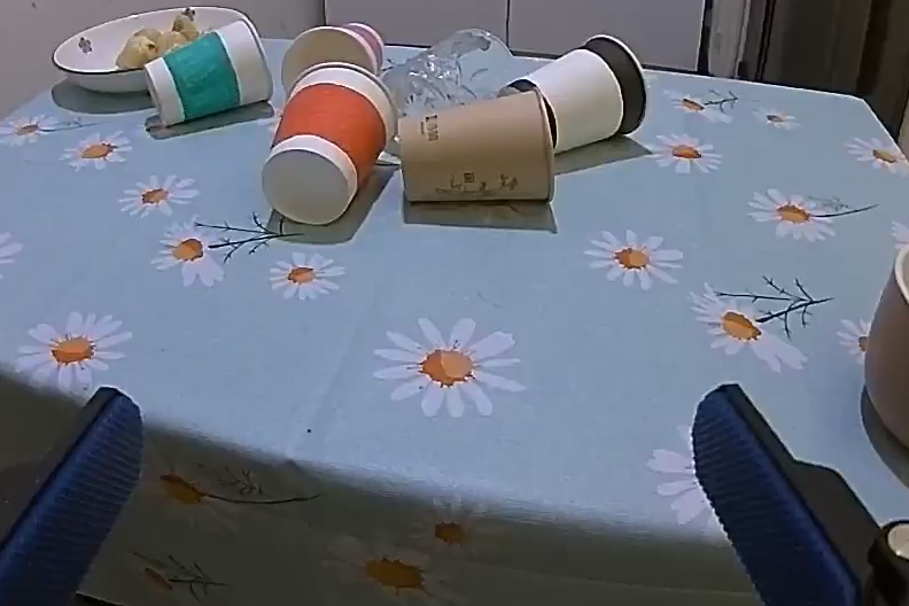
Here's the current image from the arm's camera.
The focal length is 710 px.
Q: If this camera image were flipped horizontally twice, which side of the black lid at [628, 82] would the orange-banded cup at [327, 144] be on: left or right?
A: left
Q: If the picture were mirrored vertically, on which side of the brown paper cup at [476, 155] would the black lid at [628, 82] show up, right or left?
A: right
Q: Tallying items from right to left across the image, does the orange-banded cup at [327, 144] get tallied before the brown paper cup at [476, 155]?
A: no
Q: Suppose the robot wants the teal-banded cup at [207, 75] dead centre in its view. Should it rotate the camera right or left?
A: left
